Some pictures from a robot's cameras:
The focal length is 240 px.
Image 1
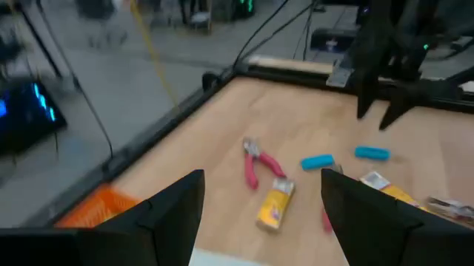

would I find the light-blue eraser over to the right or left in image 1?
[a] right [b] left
a

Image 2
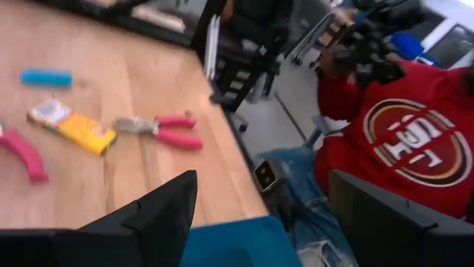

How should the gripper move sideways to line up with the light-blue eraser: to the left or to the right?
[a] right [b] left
b

